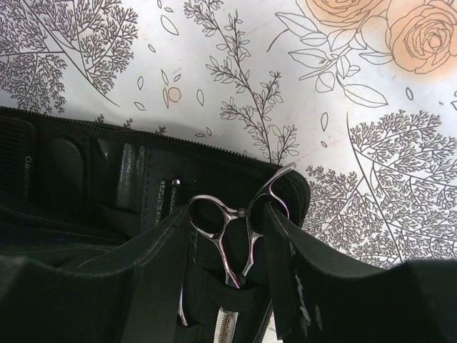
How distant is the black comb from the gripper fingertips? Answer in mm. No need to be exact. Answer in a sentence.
The distance from the fingertips to the black comb is 113 mm.
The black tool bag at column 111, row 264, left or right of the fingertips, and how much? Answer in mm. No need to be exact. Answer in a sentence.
The arm's lateral step to align the jaws with the black tool bag at column 111, row 264 is 29 mm left.
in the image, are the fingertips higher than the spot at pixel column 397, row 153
No.
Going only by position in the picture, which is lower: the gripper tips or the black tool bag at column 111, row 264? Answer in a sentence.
The black tool bag at column 111, row 264 is lower in the picture.
